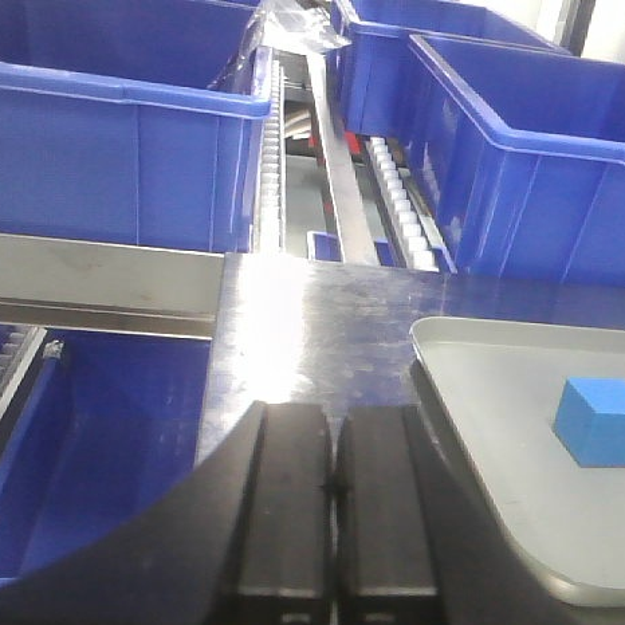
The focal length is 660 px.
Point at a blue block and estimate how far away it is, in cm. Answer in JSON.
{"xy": [604, 421], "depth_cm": 34.9}
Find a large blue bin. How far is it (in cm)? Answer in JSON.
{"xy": [102, 439], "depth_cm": 140.6}
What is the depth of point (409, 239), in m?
0.740
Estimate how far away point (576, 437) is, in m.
0.363
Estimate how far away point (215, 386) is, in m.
0.393
